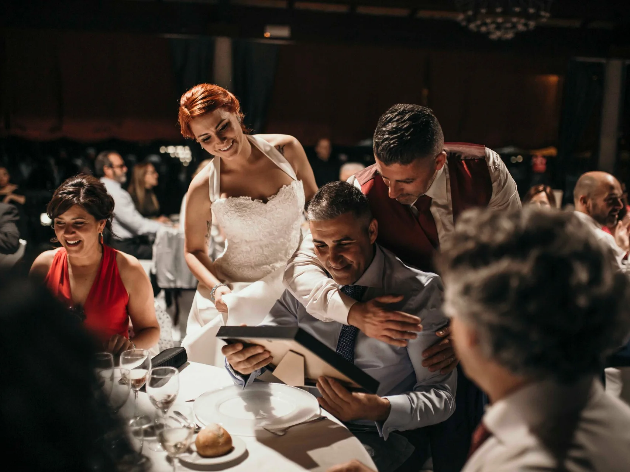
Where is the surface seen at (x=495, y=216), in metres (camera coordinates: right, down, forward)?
(0.28, -0.03, 0.84)

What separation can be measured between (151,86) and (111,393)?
8.11m

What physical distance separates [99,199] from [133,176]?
4.25 meters

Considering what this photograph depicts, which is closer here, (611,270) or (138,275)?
(611,270)

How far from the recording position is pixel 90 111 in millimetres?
8394

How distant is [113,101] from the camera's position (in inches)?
331

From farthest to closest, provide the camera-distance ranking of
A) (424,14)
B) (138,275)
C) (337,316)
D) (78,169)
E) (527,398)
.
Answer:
(424,14) > (78,169) > (138,275) > (337,316) > (527,398)

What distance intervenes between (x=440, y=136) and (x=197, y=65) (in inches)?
275

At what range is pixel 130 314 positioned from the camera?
2473 mm

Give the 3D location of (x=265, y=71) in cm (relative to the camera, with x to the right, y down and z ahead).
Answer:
(-75, -252, 840)

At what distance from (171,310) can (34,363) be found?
4.40 metres

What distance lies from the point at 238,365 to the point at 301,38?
27.6 feet

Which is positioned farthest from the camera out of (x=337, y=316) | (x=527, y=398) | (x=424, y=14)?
(x=424, y=14)

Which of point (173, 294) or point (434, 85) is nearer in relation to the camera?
point (173, 294)

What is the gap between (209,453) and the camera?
4.17ft

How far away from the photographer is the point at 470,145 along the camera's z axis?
85.2 inches

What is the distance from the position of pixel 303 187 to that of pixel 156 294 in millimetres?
2750

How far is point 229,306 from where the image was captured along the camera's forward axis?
257 cm

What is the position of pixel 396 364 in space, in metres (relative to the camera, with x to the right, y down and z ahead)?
(0.28, 0.44, 1.89)

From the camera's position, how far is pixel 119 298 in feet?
7.93

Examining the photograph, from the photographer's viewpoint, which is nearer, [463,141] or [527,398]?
[527,398]

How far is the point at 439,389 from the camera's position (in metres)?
1.78

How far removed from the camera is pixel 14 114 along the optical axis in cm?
816
